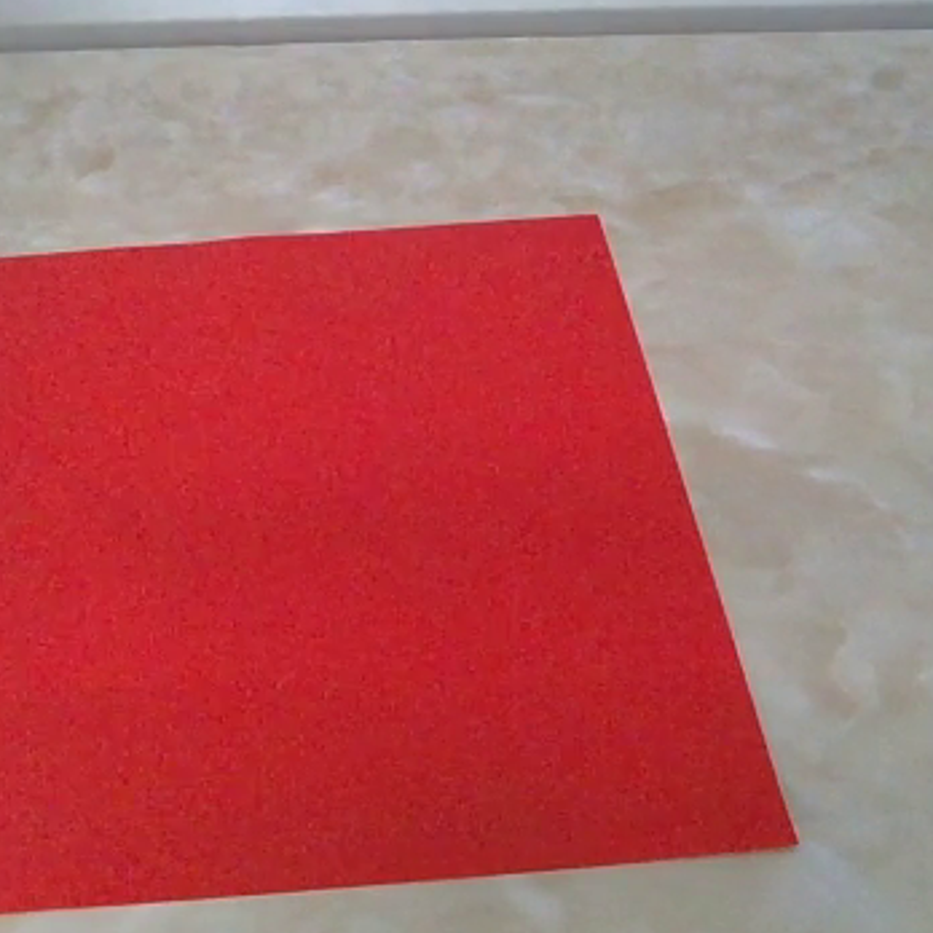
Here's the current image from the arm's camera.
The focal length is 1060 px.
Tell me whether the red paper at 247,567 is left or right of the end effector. Going by the photo, left.
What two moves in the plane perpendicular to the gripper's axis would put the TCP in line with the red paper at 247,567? It's 40 millimetres to the left and 44 millimetres down.
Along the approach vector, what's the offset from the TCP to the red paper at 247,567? 128 millimetres or so.
